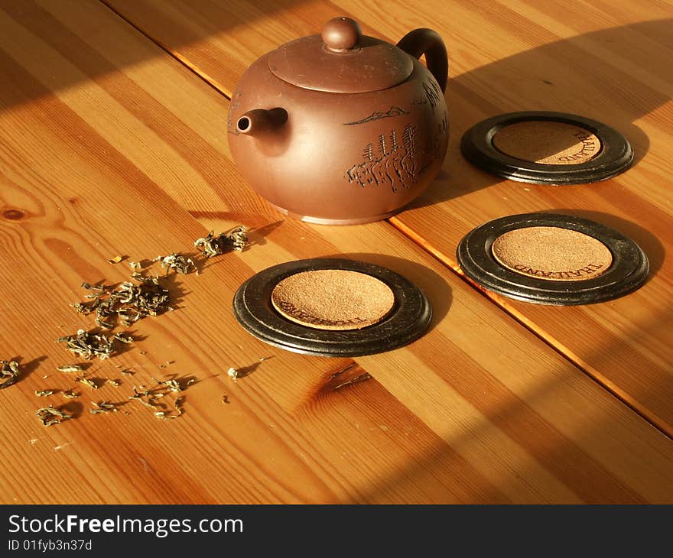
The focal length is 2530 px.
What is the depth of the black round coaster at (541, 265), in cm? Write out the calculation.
Endpoints: (456, 258), (647, 258)
Physical size ≈ 9.4 cm
Apparent size = 647 - 456 = 191 px
Depth = focal length * physical size / apparent size = 2530 * 9.4 / 191 = 124.5 cm
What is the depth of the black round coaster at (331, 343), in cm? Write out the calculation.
Endpoints: (233, 306), (431, 307)
Physical size ≈ 9.5 cm
Apparent size = sqrt((431 - 233)^2 + (307 - 306)^2) = 198 px
Depth = focal length * physical size / apparent size = 2530 * 9.5 / 198 = 121.4 cm
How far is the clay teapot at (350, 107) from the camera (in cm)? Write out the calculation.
Endpoints: (226, 123), (448, 122)
Physical size ≈ 11.0 cm
Apparent size = sqrt((448 - 226)^2 + (123 - 122)^2) = 222 px
Depth = focal length * physical size / apparent size = 2530 * 11.0 / 222 = 125.4 cm
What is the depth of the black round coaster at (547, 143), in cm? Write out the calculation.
Endpoints: (460, 144), (634, 152)
Physical size ≈ 9.3 cm
Apparent size = sqrt((634 - 460)^2 + (152 - 144)^2) = 174 px
Depth = focal length * physical size / apparent size = 2530 * 9.3 / 174 = 135.2 cm
